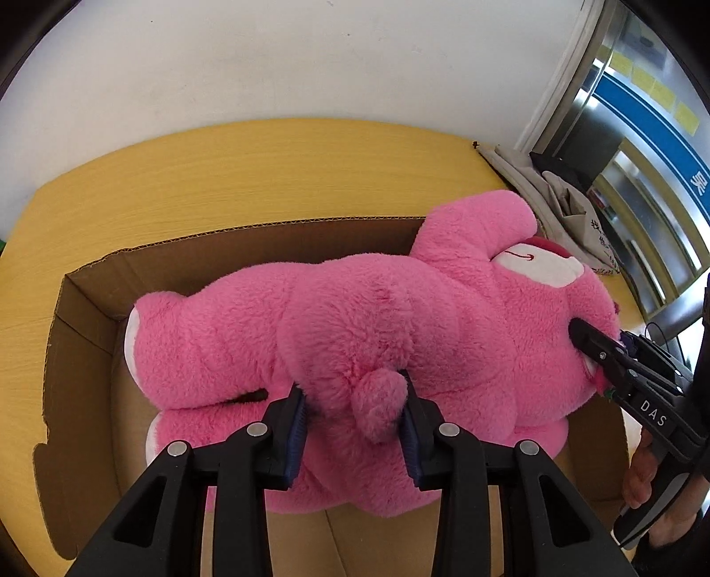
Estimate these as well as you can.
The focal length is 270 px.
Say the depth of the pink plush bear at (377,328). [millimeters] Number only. 108
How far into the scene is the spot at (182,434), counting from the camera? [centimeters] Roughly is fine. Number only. 11
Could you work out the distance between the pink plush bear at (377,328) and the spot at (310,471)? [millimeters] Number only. 77
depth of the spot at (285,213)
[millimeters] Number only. 290
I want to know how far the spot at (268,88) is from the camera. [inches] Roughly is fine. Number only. 14
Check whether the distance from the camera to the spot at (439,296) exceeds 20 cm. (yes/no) No
